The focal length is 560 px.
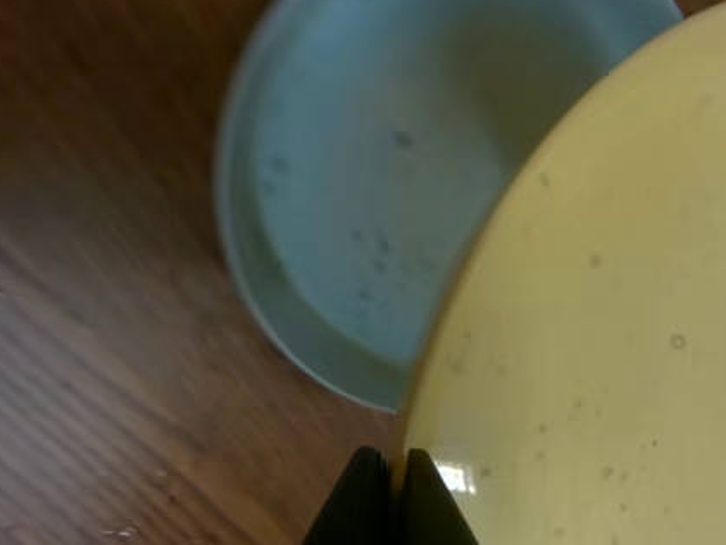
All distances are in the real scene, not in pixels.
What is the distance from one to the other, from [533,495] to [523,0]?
17.0cm

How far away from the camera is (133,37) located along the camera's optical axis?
17.9 cm

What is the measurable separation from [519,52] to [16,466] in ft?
0.796

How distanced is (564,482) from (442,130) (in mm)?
136

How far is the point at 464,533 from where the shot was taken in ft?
0.211

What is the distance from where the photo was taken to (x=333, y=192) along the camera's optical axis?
206mm

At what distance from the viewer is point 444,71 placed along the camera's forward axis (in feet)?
0.659

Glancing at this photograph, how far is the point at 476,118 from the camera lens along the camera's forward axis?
20.8cm

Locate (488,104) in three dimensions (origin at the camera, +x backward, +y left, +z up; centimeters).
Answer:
(-20.7, -4.7, 6.3)

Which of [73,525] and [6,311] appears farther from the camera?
[73,525]

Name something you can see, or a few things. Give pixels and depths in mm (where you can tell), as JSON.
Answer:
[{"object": "mint plate", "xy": [373, 156], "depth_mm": 205}, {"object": "yellow plate", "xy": [699, 311]}]

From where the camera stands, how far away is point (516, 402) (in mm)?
100

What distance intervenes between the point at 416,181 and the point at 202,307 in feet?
0.302

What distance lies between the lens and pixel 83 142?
18.5cm

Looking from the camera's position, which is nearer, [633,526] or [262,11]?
[633,526]

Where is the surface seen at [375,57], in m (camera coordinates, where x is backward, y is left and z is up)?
(-0.195, -0.004, 0.075)

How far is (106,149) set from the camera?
18.7 centimetres

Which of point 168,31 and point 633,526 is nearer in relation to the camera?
point 633,526
